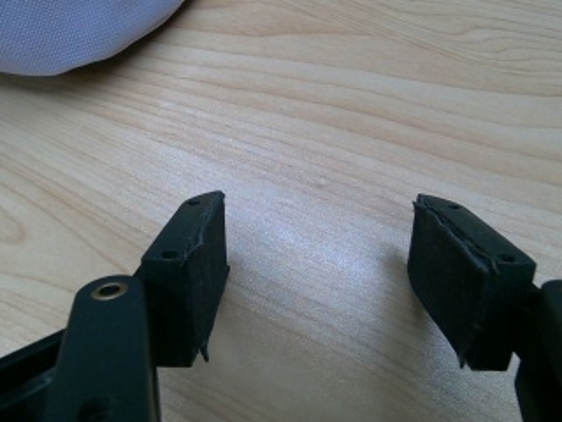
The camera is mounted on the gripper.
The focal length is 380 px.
For my depth test, please say which of the point at <6, 132> and the point at <48, 347> is the farther object. Answer: The point at <6, 132>
How much distance separates the camera from the point at <496, 53>, in cm? Answer: 15.1cm
Find the distance between the point at <322, 232> and the camera. In cm, please. Answer: 11.2cm
Measured from the camera, is the point at <383, 109> farther than the point at <308, 283>? Return a boolean. Answer: True
how far apart the point at <496, 53> and the point at <383, 109>
In cm, please. Answer: 5.8cm
